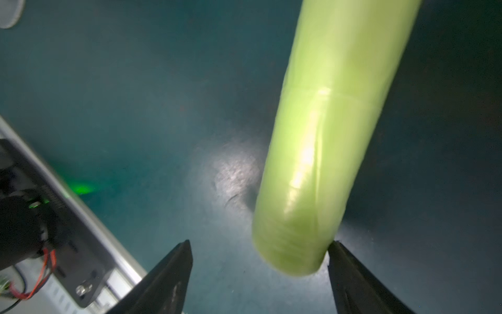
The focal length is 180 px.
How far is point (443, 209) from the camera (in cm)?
10.7
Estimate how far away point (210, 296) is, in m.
0.159
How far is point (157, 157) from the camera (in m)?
0.160
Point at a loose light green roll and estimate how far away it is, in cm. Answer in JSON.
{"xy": [326, 136], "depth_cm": 7.6}
